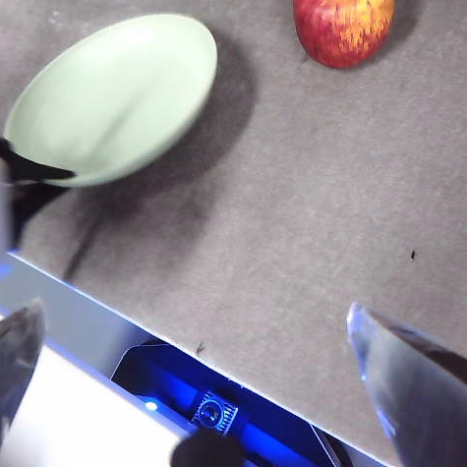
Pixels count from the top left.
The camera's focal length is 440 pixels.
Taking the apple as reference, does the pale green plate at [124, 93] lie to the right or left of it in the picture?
Left.
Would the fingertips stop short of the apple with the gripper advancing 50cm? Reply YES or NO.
NO.
